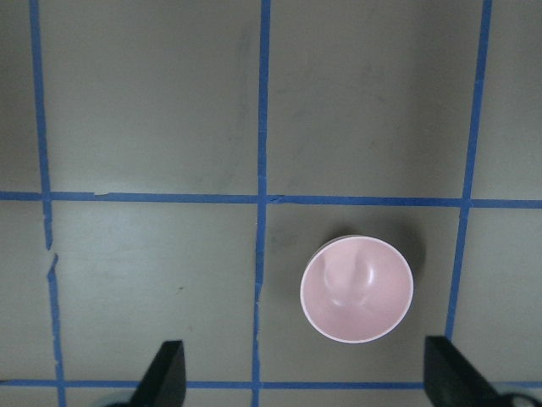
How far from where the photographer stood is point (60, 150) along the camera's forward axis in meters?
0.43

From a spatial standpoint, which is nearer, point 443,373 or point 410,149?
point 443,373

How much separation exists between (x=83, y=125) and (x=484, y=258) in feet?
1.58

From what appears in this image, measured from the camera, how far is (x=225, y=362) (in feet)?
1.59

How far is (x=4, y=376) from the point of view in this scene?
48.3cm

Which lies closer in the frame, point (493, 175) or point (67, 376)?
point (493, 175)

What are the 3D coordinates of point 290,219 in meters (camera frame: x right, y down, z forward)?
(0.022, 0.016, 0.452)

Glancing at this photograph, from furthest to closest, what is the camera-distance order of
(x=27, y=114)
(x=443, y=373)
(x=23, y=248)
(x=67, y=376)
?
(x=67, y=376)
(x=23, y=248)
(x=27, y=114)
(x=443, y=373)

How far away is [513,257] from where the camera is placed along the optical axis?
466mm

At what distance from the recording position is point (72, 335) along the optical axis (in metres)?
0.47

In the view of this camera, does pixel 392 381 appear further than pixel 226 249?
Yes

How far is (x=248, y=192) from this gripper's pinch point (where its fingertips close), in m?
0.29

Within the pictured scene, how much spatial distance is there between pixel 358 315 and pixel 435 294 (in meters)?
0.10

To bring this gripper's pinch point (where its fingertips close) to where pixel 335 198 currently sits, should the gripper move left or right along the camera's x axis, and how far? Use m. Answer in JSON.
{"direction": "right", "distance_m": 0.060}

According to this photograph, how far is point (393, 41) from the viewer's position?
0.41 meters

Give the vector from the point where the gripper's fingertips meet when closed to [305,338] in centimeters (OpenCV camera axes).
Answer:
(2.8, 10.6, 32.2)

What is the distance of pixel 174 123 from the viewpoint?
427mm

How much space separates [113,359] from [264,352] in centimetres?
18.5

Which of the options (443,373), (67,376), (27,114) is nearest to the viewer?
(443,373)

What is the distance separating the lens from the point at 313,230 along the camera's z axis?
0.46 m

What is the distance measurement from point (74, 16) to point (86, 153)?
0.463 ft

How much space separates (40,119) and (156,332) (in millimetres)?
275

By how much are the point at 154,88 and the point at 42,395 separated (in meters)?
0.40

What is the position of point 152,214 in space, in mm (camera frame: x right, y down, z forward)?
(-135, 11, 446)

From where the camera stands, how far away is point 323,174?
44.2 cm

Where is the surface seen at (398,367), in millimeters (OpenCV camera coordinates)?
(158, 204, 492)

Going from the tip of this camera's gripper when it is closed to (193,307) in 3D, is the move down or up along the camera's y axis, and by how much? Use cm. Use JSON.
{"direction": "down", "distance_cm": 6.5}
